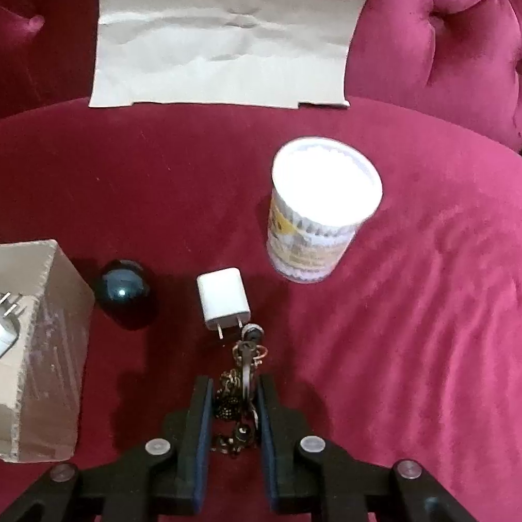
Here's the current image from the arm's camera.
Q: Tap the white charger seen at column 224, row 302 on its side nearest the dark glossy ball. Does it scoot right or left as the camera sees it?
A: right
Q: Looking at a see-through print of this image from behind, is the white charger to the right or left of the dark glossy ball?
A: left
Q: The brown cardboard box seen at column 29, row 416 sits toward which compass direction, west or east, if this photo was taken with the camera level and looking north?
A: west
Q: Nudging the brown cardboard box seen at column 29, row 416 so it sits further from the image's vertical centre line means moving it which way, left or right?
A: left
